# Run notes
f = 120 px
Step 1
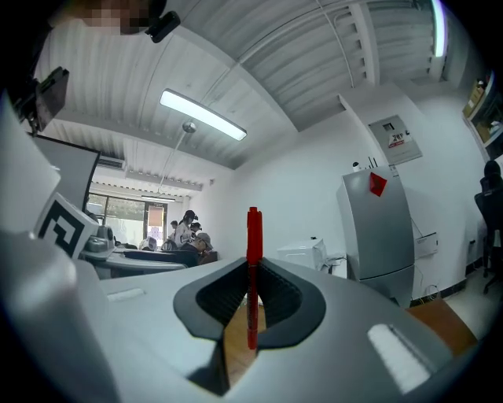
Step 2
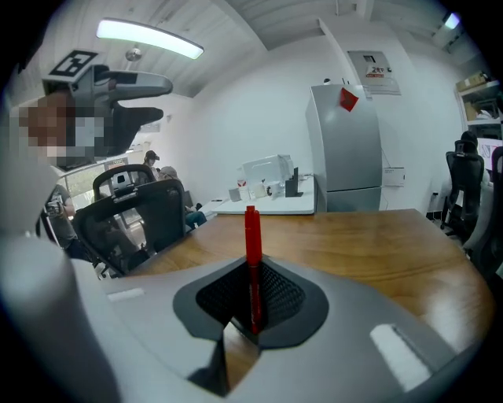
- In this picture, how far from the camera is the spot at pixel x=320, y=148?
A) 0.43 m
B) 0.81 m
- B
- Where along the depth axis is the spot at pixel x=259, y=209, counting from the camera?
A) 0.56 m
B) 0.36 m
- A
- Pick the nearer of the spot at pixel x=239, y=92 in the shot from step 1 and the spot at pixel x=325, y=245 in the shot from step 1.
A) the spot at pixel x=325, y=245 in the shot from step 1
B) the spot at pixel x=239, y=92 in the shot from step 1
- A
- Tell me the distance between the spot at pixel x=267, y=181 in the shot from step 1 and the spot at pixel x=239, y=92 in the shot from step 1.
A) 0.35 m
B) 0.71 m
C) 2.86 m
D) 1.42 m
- D
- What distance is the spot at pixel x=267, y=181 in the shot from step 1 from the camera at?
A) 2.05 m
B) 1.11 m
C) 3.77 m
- A
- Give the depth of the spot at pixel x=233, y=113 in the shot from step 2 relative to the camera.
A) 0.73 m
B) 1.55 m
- B
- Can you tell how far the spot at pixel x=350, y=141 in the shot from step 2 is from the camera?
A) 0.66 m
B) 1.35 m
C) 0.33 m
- A
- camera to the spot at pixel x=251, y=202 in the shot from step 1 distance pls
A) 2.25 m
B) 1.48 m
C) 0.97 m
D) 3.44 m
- A
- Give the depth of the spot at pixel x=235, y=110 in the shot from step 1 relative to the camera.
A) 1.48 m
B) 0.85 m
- A
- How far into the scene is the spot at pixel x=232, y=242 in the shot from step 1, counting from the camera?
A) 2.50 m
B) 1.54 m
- A
